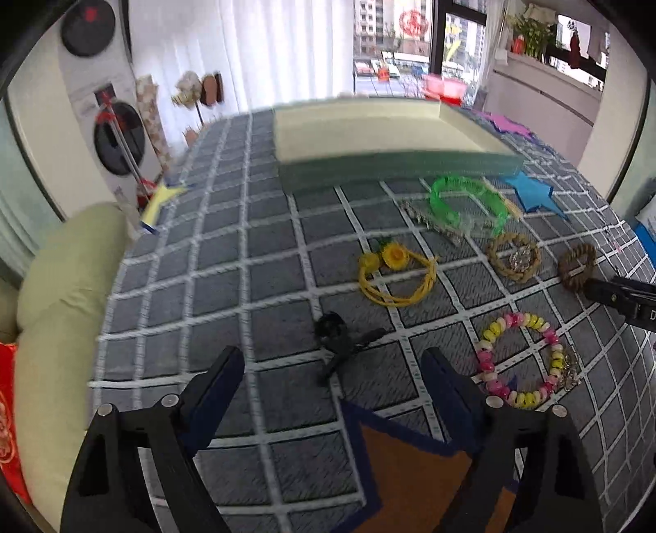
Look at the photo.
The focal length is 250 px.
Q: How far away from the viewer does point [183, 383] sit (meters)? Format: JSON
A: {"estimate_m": 0.121}
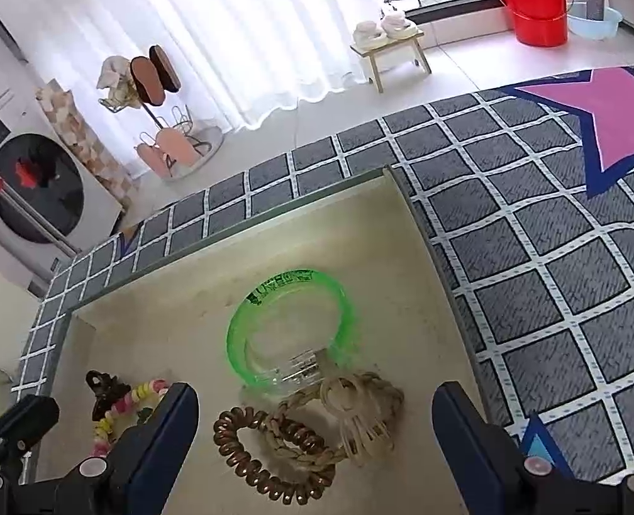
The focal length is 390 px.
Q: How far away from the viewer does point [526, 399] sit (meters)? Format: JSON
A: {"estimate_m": 0.144}
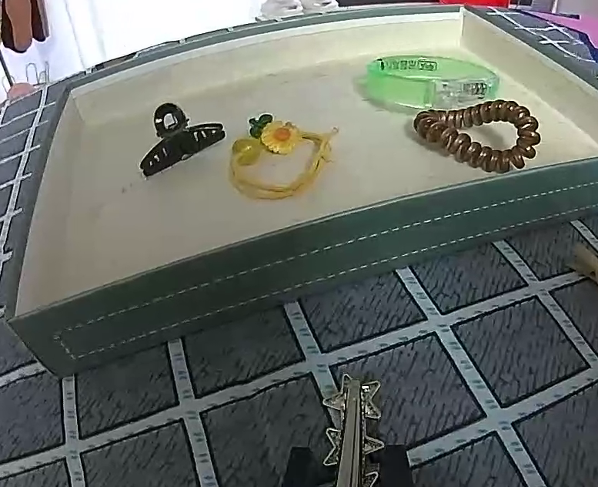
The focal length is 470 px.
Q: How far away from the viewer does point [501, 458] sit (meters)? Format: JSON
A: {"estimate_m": 0.115}
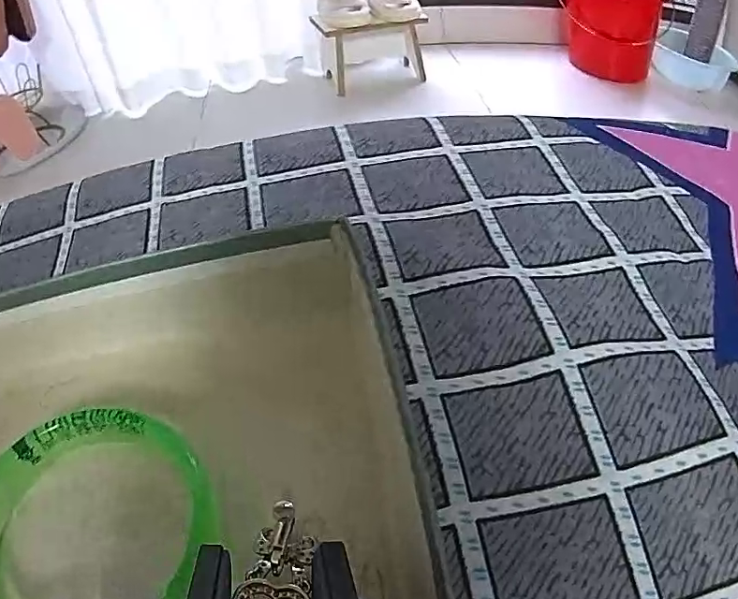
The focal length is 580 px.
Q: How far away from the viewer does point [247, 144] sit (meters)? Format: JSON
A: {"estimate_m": 0.260}
